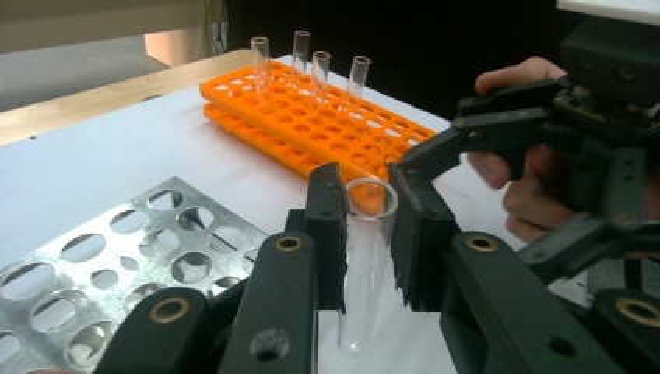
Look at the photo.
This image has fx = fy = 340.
Q: Estimate the distance between the camera and the metal rack at (117, 250). Measure in cm.
A: About 16.3 cm
Q: Guess how far the orange rack at (312, 123) is from the lens. Measure in cm.
A: About 34.6 cm
Q: Report the point-to-point distance between the metal rack at (117, 250) and the orange rack at (312, 123). Measure in cm.
A: About 22.3 cm
Q: Is the spot at (10, 186) nearer the camera than the spot at (484, 186), or is it the reverse?
A: The spot at (10, 186)
Q: How much more distant than the spot at (175, 159) is the spot at (403, 91)? Measure in cm.
A: About 80.0 cm
